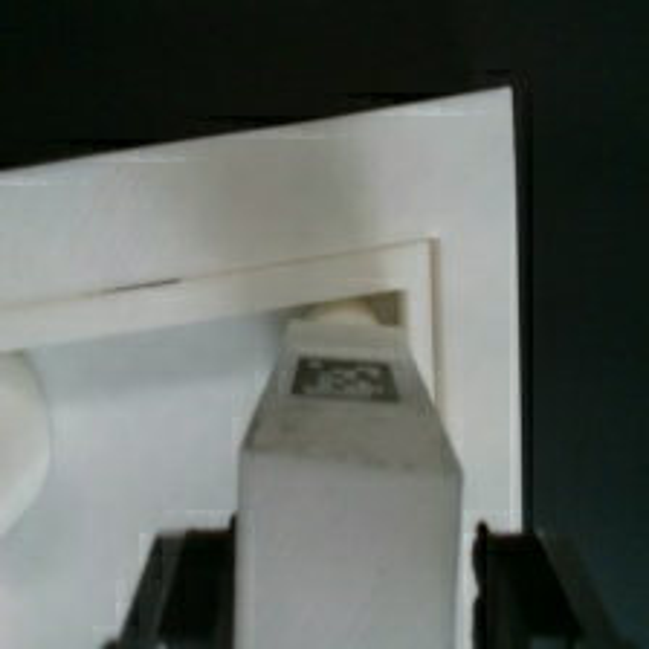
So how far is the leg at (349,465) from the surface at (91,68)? 13.0 cm.
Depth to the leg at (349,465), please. 5.7 cm.
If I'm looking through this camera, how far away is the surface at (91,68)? 14.5 cm.
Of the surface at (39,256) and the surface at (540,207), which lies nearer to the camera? The surface at (39,256).
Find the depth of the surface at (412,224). 12.4 cm.
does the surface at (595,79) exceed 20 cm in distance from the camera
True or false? False.
